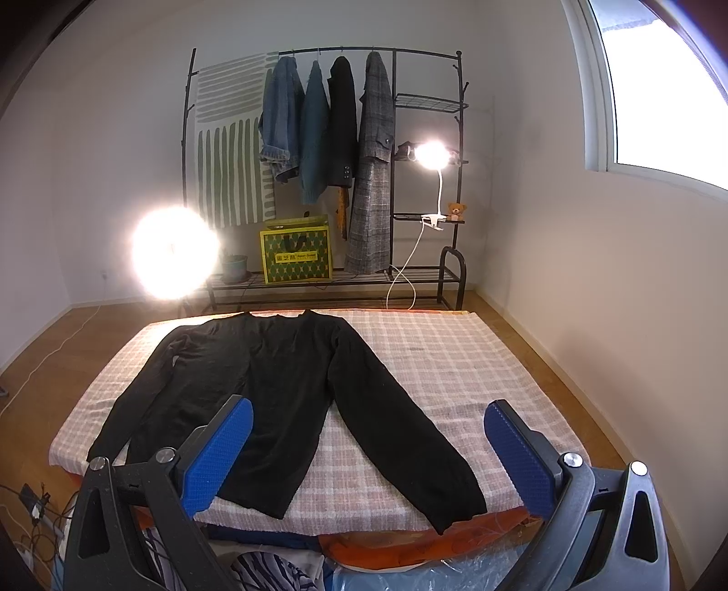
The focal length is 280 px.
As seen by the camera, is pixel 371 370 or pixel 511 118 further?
pixel 511 118

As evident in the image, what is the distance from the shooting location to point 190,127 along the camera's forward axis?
1.091 metres

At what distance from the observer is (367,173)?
102.5 centimetres

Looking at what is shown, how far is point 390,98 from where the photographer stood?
90.7 cm

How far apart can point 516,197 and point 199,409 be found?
1.658 meters

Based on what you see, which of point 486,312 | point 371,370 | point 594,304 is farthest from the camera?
point 486,312

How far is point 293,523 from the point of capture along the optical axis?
294 mm

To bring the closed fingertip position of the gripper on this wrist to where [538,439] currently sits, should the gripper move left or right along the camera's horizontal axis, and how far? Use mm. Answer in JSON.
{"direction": "right", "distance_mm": 57}

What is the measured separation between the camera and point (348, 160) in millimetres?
989

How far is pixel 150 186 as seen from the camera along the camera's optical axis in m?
1.272

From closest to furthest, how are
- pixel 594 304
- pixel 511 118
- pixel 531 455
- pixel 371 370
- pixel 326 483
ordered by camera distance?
pixel 531 455 < pixel 326 483 < pixel 371 370 < pixel 594 304 < pixel 511 118

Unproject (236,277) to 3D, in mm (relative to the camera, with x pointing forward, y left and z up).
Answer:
(1389, 685, 199)

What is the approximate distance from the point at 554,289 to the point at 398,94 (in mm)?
1181

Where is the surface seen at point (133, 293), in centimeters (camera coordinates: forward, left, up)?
(165.6, 180.5, 16.0)

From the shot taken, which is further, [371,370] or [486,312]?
[486,312]

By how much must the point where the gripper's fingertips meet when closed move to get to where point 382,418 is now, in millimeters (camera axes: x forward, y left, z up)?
(335, -29, -143)

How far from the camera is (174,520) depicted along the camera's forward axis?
41 mm

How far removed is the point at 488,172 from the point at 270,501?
73.87 inches

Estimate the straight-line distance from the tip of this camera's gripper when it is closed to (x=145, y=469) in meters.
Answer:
0.100

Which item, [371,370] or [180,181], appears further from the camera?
[180,181]

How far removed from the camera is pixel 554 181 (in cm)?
97.8

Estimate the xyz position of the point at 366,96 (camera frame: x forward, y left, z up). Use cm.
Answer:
(89.6, -0.9, 88.6)

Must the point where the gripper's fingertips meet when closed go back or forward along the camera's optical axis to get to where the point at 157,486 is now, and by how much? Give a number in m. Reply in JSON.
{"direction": "back", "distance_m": 0.080}

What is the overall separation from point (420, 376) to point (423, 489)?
284 millimetres

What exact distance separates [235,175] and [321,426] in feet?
4.208

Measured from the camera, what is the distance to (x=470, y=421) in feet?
1.513

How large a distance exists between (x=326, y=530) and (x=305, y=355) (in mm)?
397
